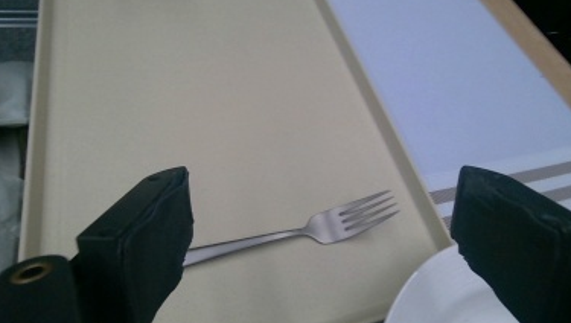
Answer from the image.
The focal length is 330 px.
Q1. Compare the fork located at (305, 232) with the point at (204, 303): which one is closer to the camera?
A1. the point at (204, 303)

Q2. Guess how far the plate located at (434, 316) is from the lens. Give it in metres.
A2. 0.192 metres

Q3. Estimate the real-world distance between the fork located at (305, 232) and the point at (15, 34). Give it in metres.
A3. 0.302 metres

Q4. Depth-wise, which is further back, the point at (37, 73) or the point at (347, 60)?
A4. the point at (347, 60)

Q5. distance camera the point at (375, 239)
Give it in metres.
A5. 0.238 metres

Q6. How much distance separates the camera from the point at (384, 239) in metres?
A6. 0.239 metres

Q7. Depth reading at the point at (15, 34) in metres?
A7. 0.292 metres

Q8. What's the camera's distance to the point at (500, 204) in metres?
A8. 0.074 metres

